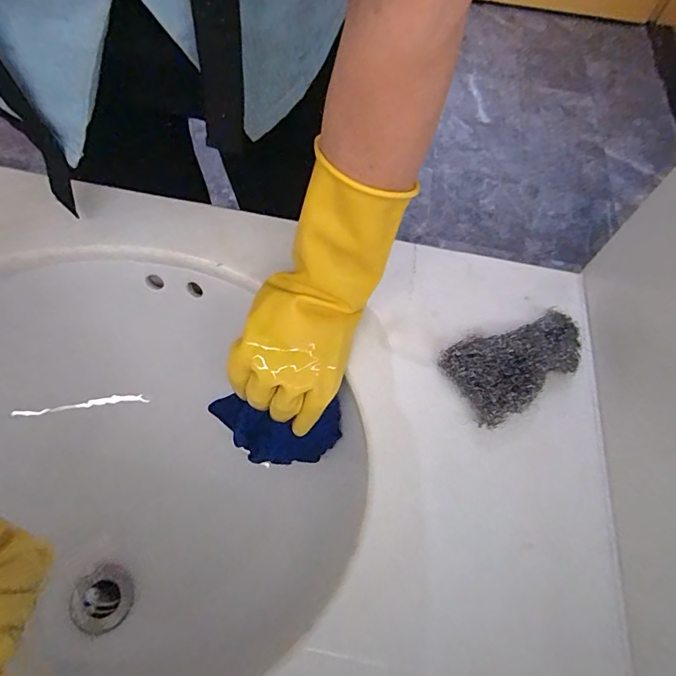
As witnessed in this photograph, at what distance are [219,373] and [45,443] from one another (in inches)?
7.36

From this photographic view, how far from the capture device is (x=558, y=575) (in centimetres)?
31.3

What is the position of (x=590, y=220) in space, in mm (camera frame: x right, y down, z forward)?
(712, -330, 1227)

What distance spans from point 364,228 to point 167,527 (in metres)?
0.386

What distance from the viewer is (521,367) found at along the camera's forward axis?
36.2 centimetres

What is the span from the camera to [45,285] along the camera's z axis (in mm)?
456

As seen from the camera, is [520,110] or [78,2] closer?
[78,2]

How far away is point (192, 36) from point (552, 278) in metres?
0.377

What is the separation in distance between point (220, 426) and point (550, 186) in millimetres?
1231

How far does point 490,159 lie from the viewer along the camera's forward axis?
1351mm

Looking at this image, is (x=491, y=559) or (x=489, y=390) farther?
(x=489, y=390)

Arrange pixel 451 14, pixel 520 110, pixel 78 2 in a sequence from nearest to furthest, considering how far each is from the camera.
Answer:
pixel 451 14
pixel 78 2
pixel 520 110

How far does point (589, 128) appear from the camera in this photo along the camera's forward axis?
1.426m

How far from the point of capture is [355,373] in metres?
0.385

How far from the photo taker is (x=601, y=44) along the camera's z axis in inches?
61.44

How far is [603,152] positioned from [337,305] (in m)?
1.422

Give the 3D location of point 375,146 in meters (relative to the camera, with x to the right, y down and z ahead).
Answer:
(0.022, -0.113, 0.257)

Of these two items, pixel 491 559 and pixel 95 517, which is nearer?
pixel 491 559

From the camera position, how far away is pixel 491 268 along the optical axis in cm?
44.7

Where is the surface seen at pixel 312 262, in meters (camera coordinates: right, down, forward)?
(-0.019, -0.057, 0.330)

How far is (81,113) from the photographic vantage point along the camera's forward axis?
349mm

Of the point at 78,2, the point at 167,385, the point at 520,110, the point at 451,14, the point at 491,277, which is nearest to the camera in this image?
the point at 451,14

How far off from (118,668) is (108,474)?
7.05 inches
